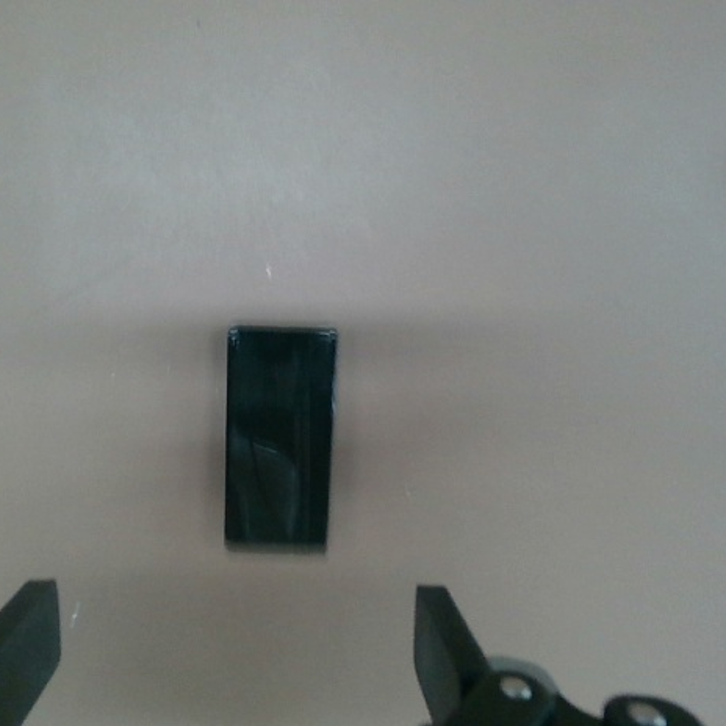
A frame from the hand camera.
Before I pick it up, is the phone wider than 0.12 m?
No.
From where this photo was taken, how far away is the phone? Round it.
~0.40 m.
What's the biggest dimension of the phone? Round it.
~0.15 m.
